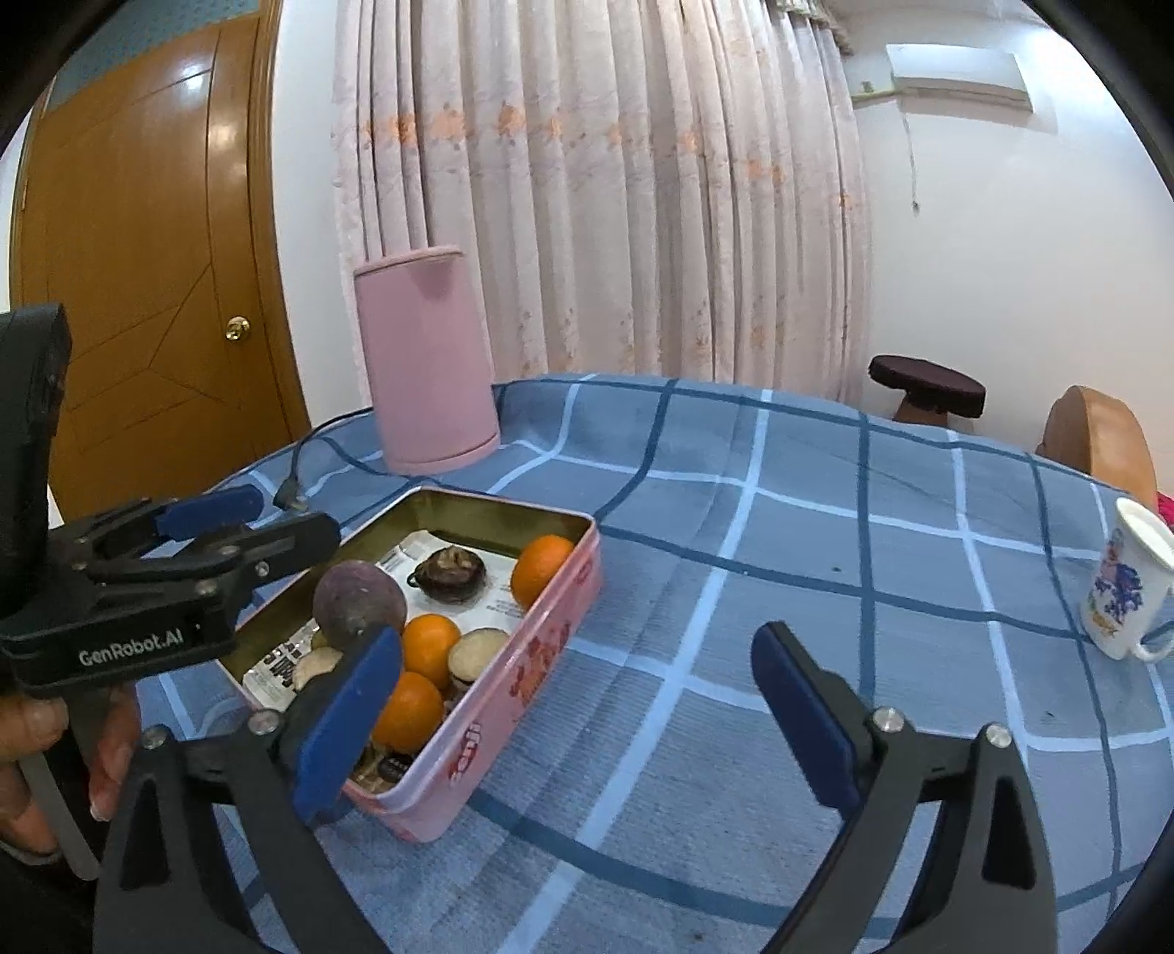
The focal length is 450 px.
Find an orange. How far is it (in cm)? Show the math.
Location: (540, 561)
Endpoints: (513, 596), (559, 535)
Size in the image = sqrt((559 - 513)**2 + (596 - 535)**2) = 76 px
Real size ~ 4.3 cm
Depth = focal length * real size / size in the image = 450 * 4.3 / 76 = 25.5 cm
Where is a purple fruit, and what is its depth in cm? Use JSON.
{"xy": [356, 597], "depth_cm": 19.7}
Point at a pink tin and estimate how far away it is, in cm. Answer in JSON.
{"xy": [422, 806], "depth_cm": 13.1}
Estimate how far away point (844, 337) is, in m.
1.919
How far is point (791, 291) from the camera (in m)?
1.642
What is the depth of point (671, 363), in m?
1.449
